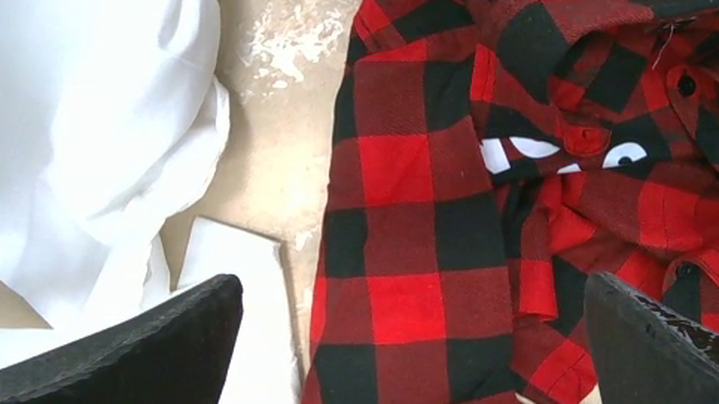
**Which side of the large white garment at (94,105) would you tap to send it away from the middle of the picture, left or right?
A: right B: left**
A: right

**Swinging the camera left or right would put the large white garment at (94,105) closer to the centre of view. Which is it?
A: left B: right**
A: left

